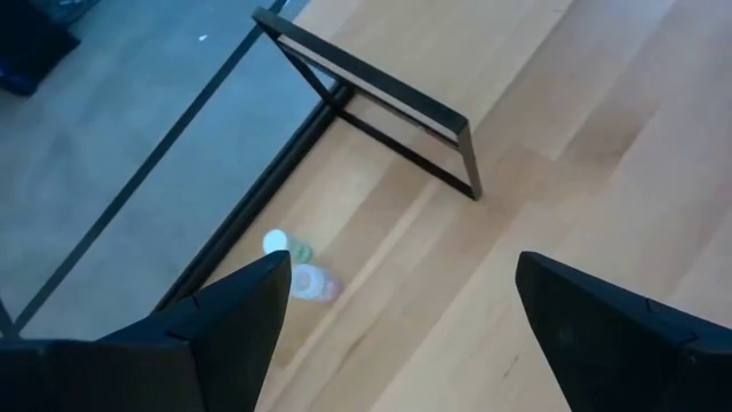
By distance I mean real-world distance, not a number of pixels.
> How far do you reckon the spot at pixel 205,228 is from the spot at pixel 228,64?
818mm
> Let me know how far beyond the spot at pixel 235,236 the spot at pixel 205,228 sits along the viewing direction.
1073mm
> Please estimate how far the spot at pixel 546,234 lies from the spot at pixel 181,287.
409mm
> how much further is the spot at pixel 181,287 than the spot at pixel 528,40 from the cam
179mm
> What is the depth value of the spot at pixel 44,22?
2067mm
